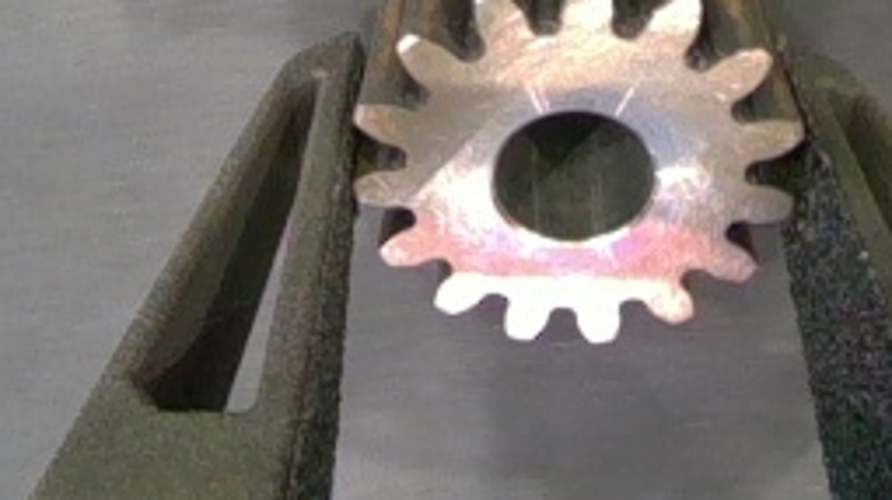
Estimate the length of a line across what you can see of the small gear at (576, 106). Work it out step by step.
Physical span: about 4.1 cm
Opposite edges: (358, 106), (795, 106)
Span in pixels = 795 - 358 = 437 px
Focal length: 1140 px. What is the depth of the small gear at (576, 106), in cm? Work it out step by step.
Depth = focal length * physical span / span in pixels = 1140 * 4.1 / 437 = 10.7 cm
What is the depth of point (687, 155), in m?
0.108
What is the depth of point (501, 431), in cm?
15.8
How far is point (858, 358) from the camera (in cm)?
9.1
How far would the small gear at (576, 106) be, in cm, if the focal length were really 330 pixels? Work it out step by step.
Depth = focal length * physical span / span in pixels = 330 * 4.1 / 437 = 3.1 cm
